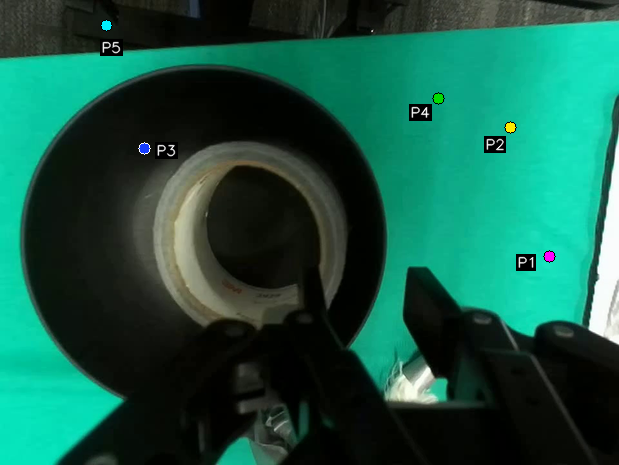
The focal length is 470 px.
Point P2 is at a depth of 12.2 in.
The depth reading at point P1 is 13.2 in.
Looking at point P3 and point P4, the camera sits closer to point P3.
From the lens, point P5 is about 37.3 in away.
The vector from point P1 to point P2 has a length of 3.7 in.
